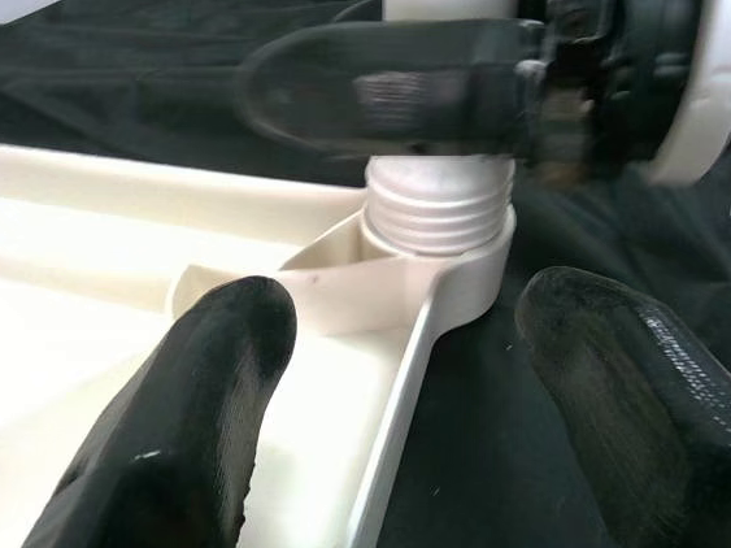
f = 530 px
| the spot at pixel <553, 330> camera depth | 3.5 inches |
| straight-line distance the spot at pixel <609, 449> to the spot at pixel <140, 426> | 2.4 inches |
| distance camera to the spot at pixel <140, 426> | 2.3 inches |
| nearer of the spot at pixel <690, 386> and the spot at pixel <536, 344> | the spot at pixel <690, 386> |
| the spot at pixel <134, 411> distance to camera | 2.4 inches |
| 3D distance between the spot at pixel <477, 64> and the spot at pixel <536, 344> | 2.3 inches |
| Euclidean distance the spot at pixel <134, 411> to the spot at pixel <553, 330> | 2.6 inches |
